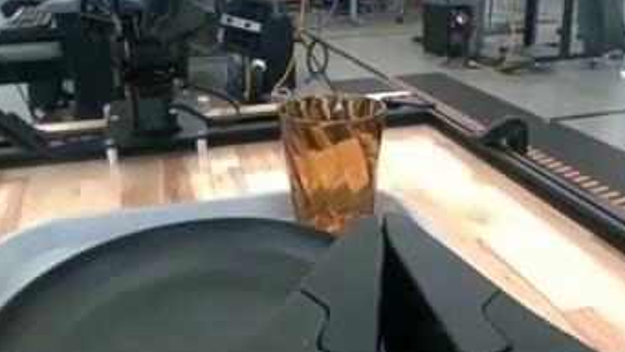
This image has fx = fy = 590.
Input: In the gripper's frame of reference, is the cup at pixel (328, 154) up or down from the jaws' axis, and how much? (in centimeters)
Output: Down by 11.7 cm
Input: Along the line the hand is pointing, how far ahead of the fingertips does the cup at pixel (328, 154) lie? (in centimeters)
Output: Approximately 33.6 cm
